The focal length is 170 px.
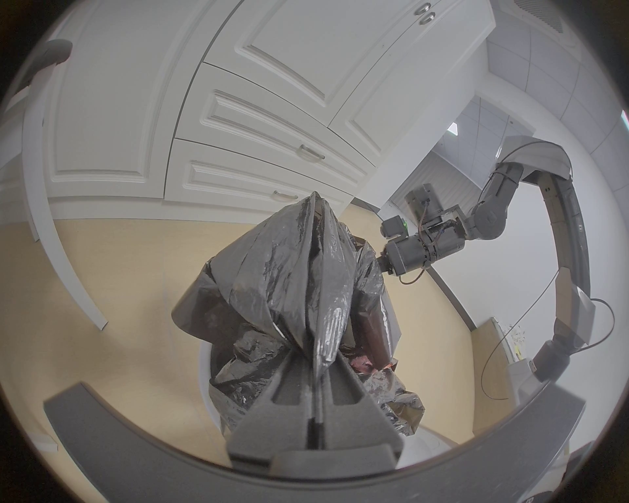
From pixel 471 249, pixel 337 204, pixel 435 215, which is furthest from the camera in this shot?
pixel 471 249

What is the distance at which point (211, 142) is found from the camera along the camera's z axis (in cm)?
34.4

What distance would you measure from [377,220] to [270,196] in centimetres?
183.7

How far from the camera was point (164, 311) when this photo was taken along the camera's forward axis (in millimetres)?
286

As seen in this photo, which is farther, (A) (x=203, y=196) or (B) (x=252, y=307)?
(A) (x=203, y=196)

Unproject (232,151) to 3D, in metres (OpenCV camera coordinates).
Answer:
(-0.223, -0.274, 0.394)

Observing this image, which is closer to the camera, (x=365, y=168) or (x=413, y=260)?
(x=413, y=260)

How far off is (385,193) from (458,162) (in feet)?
14.308

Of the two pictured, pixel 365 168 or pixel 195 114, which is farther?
pixel 365 168

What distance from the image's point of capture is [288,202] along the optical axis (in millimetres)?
667

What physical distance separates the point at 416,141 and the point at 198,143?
2233 millimetres

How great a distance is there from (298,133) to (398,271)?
47.1cm

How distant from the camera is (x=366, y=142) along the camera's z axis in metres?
0.598

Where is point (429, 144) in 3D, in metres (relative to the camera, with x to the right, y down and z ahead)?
(1.523, -1.424, 1.734)

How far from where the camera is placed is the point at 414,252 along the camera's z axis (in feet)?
0.803

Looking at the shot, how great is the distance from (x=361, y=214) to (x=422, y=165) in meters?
4.816

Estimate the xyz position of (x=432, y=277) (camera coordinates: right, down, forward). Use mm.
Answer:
(1506, 323, 1875)

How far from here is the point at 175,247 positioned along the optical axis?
398mm

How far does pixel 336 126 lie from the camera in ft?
1.587

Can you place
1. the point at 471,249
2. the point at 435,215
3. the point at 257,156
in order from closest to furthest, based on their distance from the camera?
the point at 435,215, the point at 257,156, the point at 471,249

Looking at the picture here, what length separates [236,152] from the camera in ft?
1.322

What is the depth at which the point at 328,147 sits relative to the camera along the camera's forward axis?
1.763 feet

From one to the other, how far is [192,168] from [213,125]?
12.7 cm
